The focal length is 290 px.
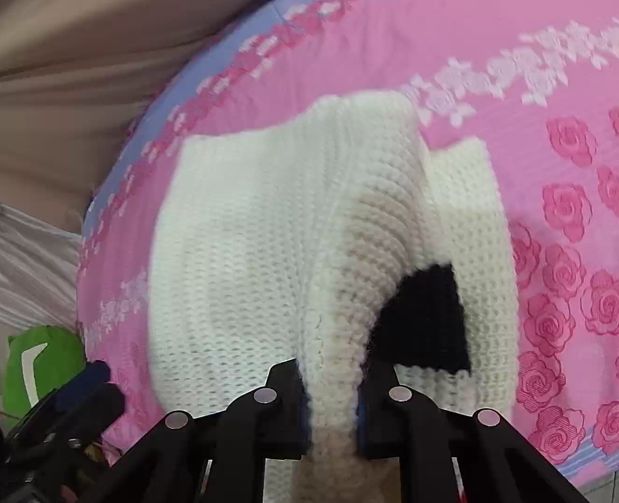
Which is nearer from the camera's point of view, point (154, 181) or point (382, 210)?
point (382, 210)

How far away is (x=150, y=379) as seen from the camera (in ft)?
0.998

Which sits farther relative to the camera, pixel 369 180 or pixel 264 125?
pixel 264 125

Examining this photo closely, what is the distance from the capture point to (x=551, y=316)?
0.107 m

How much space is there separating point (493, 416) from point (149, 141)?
63.7 centimetres

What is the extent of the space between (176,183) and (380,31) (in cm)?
23.6

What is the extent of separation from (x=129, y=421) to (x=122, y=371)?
0.083m

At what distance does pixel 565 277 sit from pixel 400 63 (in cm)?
20.1

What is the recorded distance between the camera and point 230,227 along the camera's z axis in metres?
0.158

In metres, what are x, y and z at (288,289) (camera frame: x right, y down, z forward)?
(-0.009, 0.017, 0.131)

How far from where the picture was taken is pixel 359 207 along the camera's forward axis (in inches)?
3.75

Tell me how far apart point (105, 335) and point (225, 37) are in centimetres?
62.1

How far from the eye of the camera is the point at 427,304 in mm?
103

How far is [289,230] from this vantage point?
0.136 meters

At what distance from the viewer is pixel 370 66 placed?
0.697 ft

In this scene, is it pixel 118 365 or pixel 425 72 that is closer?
pixel 425 72

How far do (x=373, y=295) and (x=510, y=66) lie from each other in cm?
20.2

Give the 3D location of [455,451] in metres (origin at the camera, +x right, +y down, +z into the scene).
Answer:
(0.039, 0.054, 0.057)

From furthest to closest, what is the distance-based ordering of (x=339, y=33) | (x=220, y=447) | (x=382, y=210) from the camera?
1. (x=339, y=33)
2. (x=382, y=210)
3. (x=220, y=447)

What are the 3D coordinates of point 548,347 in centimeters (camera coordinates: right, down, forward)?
(12.2, 4.8, 10.4)

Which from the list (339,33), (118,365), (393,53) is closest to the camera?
(393,53)

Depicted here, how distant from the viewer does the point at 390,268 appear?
0.322ft

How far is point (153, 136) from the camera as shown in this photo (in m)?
0.487
